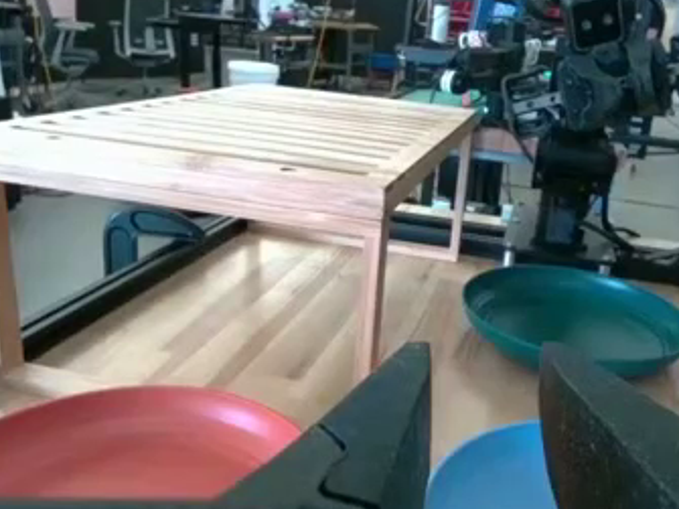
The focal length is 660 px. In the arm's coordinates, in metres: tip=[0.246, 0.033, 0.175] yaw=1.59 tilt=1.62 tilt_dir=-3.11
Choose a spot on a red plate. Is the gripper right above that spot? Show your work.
Red plate: at (157, 443)
Where the gripper would land: below the image
Error right in the image ≈ -0.157 m
Error up in the image ≈ 0.226 m
Image right, in the arm's axes = (cos(yaw), sin(yaw)) = (cos(1.59), sin(1.59)) = (-0.019, 1.000)
Image up, in the arm's axes = (-sin(yaw), cos(yaw)) = (-1.000, -0.019)
Move = error right · image right + error up · image up = -0.157 · (-0.019, 1.000) + 0.226 · (-1.000, -0.019) = (-0.223, -0.161) m
Target = tip + move = (0.246, 0.033) + (-0.223, -0.161) = (0.023, -0.128) m
Length of the move = √((-0.223)² + (-0.161)²) = 0.275 m
Lined up (within 0.02 m)? 0.275 ≥ 0.02, so no
